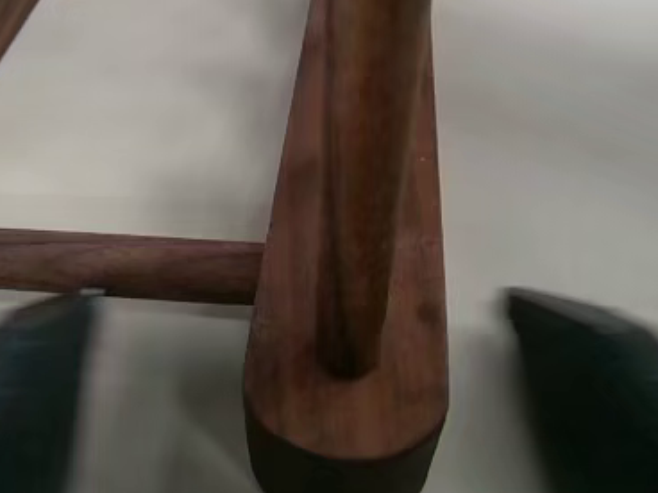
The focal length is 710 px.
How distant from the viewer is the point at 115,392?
109 mm

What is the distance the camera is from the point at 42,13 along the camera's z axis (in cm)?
20.8

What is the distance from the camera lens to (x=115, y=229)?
0.139m

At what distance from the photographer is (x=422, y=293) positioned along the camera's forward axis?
9.6cm

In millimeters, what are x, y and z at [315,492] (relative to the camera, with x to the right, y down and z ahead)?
(-2, 31, 88)

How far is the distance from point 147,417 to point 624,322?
2.68 inches

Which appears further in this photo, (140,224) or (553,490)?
(140,224)

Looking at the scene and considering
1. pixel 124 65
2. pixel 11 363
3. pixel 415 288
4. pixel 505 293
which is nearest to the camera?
pixel 11 363

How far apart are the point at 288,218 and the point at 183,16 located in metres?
0.123

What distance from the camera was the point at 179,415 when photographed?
0.107m

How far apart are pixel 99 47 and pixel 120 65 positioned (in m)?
0.013

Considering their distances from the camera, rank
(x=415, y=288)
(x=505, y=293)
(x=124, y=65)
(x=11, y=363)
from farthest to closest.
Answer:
(x=124, y=65), (x=505, y=293), (x=415, y=288), (x=11, y=363)

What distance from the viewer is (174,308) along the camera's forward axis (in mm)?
121

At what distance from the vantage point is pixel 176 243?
11.3 centimetres

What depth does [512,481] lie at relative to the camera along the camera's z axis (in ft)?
0.333

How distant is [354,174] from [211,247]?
2.01 inches

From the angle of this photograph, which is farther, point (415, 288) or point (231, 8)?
point (231, 8)

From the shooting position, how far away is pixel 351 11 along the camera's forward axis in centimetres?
6.3

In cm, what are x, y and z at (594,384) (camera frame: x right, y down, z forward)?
(3.0, 1.6, 8.4)

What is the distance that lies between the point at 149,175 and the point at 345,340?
84 millimetres

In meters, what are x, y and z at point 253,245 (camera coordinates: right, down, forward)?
(-0.012, 0.000, 0.110)

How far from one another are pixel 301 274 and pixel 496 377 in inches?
1.51

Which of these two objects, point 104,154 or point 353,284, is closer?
point 353,284
